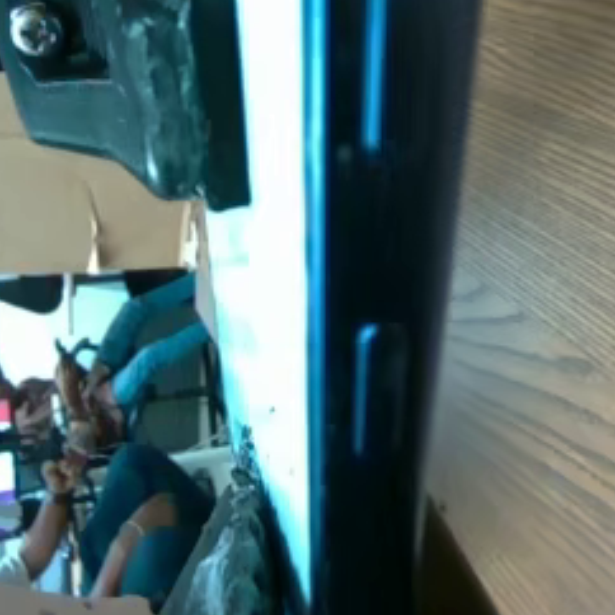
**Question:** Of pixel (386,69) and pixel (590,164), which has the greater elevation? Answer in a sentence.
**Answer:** Of pixel (386,69) and pixel (590,164), pixel (386,69) is higher.

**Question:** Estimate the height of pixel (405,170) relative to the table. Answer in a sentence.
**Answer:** Measured up from the table, pixel (405,170) is at 19.3 cm.

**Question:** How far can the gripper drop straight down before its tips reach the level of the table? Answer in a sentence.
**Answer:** To bring its tips level with the table, the hand must descend 17.9 cm.

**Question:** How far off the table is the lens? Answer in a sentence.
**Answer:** The camera is 21.8 cm above the table.

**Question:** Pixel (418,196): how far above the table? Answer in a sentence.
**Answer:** Pixel (418,196) is 19.2 cm above the table.

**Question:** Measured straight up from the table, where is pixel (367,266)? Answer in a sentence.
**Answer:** Relative to the table, the height of pixel (367,266) is 19.4 cm.

